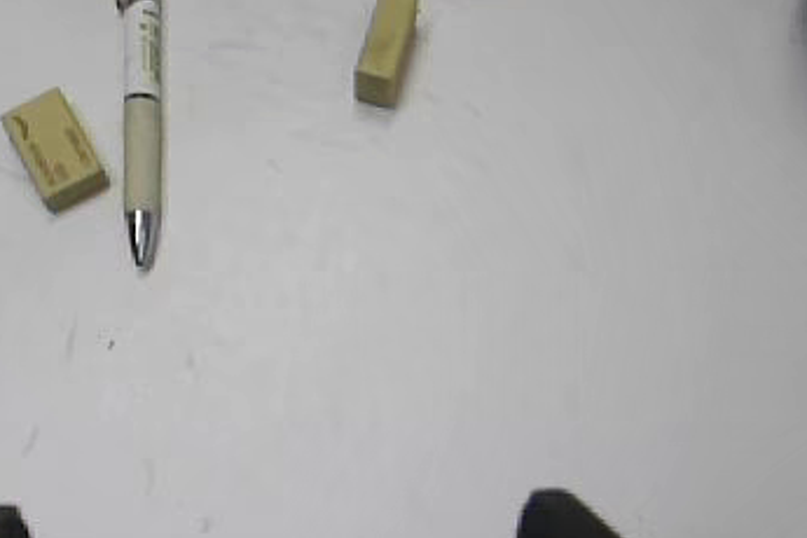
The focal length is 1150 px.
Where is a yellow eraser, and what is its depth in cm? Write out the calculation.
Position in the image: (45, 132)
Edge pixels: (30, 101), (79, 199)
Span in pixels = sqrt((79 - 30)^2 + (199 - 101)^2) = 110 px
Actual span: about 3.5 cm
Depth = focal length * actual span / span in pixels = 1150 * 3.5 / 110 = 36.6 cm
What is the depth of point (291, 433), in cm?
33.9
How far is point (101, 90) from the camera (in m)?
0.370
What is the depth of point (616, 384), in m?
0.338
